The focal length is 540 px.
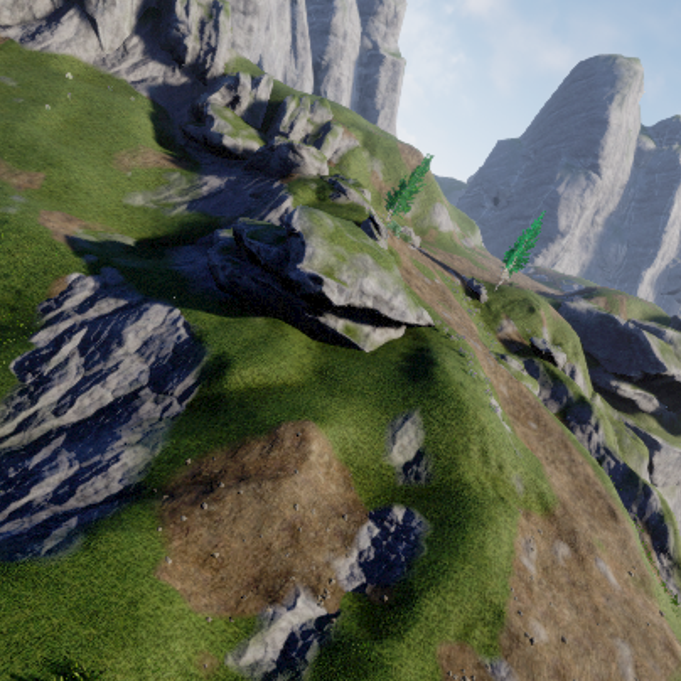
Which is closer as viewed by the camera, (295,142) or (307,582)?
(307,582)

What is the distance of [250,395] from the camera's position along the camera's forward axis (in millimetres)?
30059

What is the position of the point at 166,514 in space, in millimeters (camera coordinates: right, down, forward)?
(-6953, 6954, 22396)

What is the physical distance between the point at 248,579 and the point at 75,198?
3767cm

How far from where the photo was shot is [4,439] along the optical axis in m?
27.4

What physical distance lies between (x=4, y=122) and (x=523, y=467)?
53.1 meters

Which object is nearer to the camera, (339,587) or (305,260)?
(339,587)

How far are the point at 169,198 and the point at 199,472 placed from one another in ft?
118

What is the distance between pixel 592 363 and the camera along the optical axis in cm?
6719

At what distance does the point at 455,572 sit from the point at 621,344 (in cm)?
5218

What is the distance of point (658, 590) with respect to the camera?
30088mm

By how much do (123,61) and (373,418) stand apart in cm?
5952

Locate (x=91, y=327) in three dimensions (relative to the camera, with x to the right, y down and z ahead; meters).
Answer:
(-14.80, -0.84, 32.99)

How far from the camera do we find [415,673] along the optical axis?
62.3ft

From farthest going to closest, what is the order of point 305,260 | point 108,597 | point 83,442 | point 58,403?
point 305,260 > point 58,403 > point 83,442 > point 108,597

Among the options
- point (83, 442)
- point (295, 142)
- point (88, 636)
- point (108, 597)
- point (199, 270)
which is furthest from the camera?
point (295, 142)

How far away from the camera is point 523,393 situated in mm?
42534

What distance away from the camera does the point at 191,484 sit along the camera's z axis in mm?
24490

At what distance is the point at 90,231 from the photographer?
141 feet

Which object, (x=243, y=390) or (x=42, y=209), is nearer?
(x=243, y=390)

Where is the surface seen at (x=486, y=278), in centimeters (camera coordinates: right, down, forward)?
(1838, -782, 6649)

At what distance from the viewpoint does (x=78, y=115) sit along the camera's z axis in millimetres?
56094

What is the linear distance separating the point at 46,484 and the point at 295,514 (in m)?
10.8
